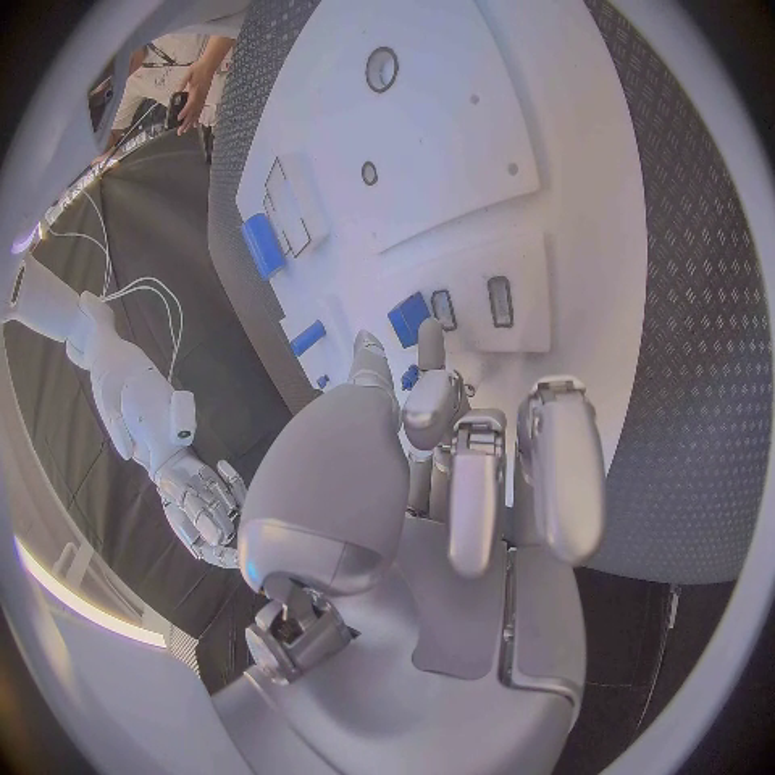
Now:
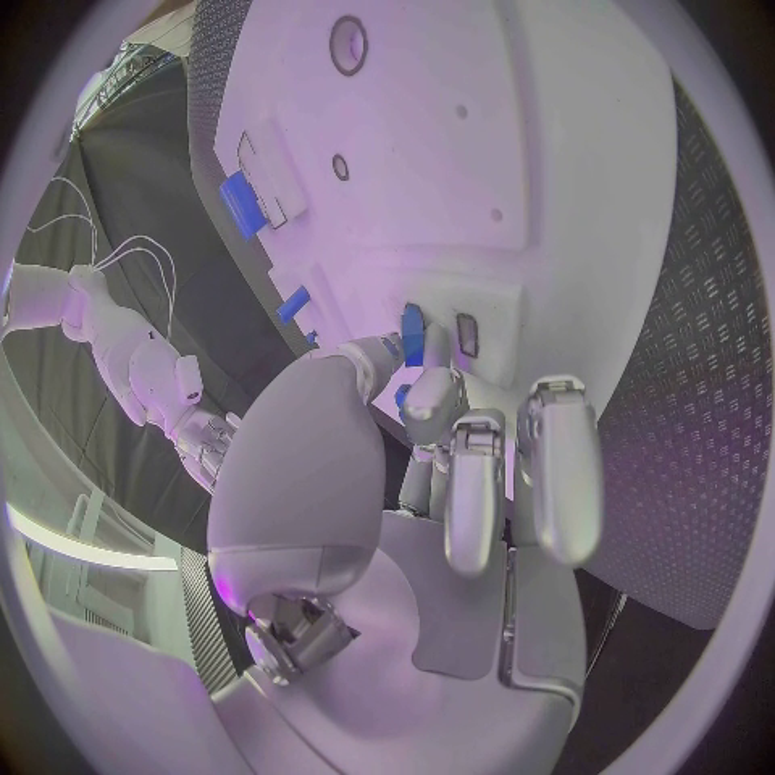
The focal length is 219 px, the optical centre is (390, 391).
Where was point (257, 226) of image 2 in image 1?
[274, 266]
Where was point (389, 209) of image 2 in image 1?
[417, 196]
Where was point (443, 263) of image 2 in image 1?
[468, 240]
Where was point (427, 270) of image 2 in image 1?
[453, 252]
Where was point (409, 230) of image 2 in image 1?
[436, 210]
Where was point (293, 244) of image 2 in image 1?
[309, 280]
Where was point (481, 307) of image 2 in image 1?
[512, 261]
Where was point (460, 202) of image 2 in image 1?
[481, 168]
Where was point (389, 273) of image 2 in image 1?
[414, 270]
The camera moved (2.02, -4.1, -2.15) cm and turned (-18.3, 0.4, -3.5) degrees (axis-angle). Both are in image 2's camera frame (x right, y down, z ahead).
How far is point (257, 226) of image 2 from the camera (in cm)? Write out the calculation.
Same point in image 1: (274, 266)
Lens distortion: too large to triangulate
Depth by eye ≈ 18.4 cm
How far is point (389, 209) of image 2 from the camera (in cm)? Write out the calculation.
Same point in image 1: (417, 196)
Lens distortion: too large to triangulate
Depth by eye ≈ 9.1 cm
